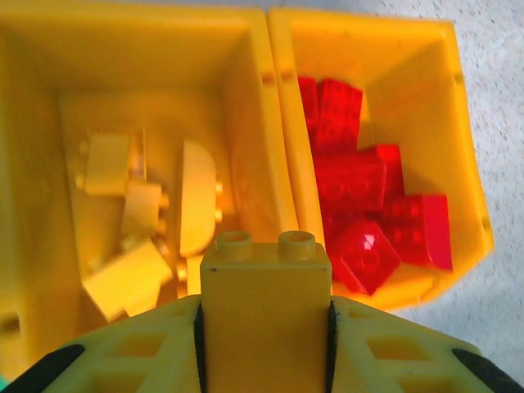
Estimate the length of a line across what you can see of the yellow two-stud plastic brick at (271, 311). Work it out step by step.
Actual size: about 3.2 cm
Opposite edges: (201, 311), (333, 311)
Size in the image = 333 - 201 = 132 px
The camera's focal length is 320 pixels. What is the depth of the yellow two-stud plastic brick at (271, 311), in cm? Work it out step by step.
Distance from the camera = focal length * actual size / size in the image = 320 * 3.2 / 132 = 7.8 cm
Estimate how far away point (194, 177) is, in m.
0.178
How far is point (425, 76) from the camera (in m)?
0.204
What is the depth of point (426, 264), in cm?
19.0
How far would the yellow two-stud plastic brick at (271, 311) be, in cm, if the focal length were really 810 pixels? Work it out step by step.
Distance from the camera = focal length * actual size / size in the image = 810 * 3.2 / 132 = 19.6 cm
